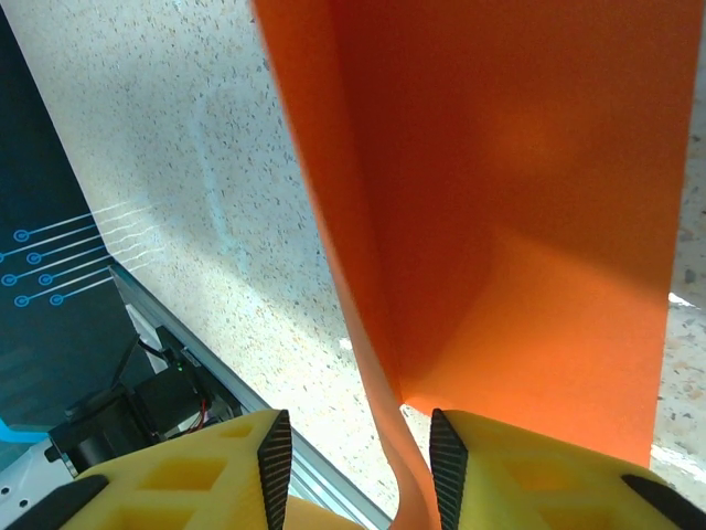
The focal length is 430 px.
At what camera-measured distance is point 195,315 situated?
1.352 ft

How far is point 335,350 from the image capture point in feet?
0.743

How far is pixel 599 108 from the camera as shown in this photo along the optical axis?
90mm

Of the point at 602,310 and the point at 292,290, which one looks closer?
the point at 602,310

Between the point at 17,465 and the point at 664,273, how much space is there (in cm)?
48.1

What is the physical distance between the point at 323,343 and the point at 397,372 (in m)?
0.058

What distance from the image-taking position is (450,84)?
113 mm

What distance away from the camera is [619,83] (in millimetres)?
86

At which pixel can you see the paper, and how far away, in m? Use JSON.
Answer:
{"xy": [519, 221], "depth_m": 0.115}

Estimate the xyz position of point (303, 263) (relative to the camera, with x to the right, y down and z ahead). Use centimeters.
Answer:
(-2.5, -0.3, 21.3)

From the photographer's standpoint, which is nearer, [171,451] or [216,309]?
[171,451]

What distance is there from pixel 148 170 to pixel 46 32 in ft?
0.621

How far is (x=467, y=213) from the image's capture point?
0.416ft

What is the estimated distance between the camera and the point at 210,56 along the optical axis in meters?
0.197

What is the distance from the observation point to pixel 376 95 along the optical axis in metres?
0.133

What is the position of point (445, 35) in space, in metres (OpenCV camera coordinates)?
(0.023, -0.059, 0.108)

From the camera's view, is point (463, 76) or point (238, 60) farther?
point (238, 60)

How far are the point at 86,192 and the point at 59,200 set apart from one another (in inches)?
3.63
